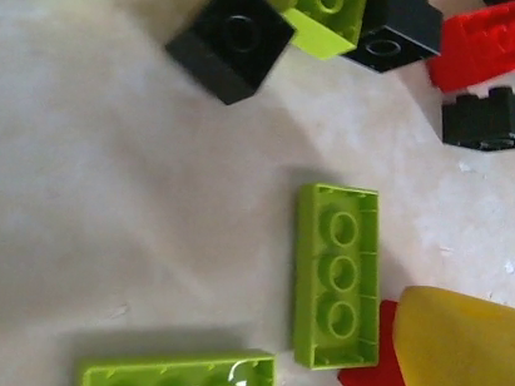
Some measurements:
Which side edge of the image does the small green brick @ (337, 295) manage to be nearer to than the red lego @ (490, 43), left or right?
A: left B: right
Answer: A
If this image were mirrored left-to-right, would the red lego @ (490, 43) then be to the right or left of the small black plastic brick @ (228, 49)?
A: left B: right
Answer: A
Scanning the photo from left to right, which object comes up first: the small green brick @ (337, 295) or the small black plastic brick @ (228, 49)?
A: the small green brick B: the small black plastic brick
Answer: B
